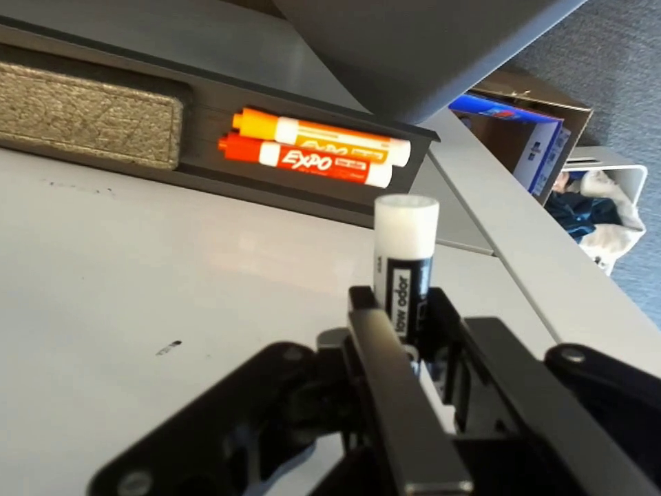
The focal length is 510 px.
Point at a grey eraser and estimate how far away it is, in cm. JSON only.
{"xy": [74, 110], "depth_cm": 30.7}
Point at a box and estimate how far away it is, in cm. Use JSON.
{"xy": [525, 131], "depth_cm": 111.9}
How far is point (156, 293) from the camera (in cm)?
25.5
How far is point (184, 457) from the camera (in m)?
0.085
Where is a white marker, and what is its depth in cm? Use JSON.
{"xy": [405, 234], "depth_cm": 14.3}
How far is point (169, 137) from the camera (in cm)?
31.9
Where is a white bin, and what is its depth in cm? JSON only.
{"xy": [611, 200], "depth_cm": 131.2}
